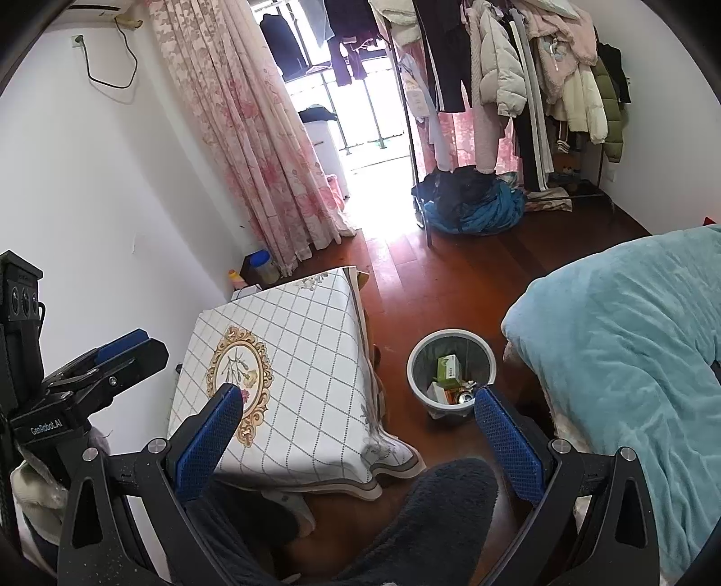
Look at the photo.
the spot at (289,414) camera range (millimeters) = 564
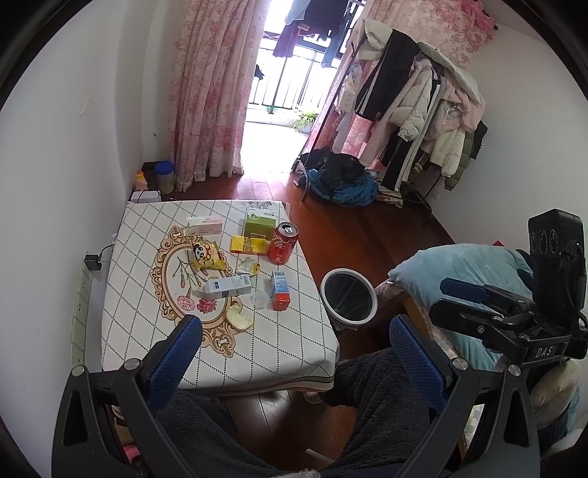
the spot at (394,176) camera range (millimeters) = 1551
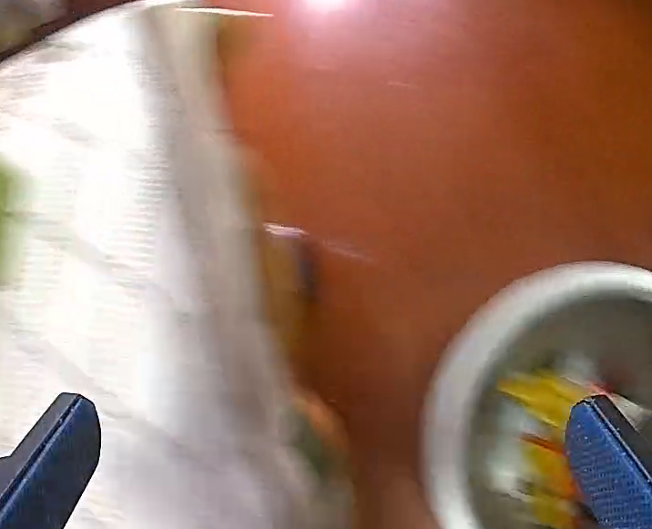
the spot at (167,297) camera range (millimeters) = 275
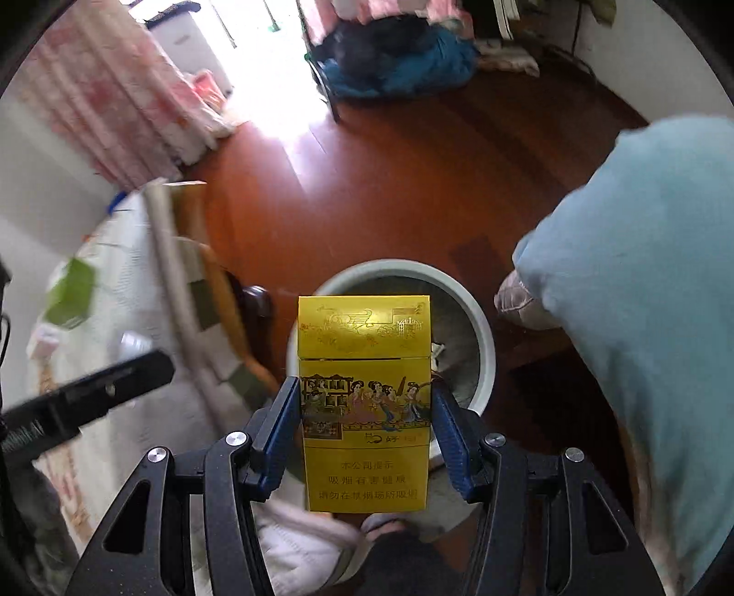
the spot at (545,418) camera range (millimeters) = 494
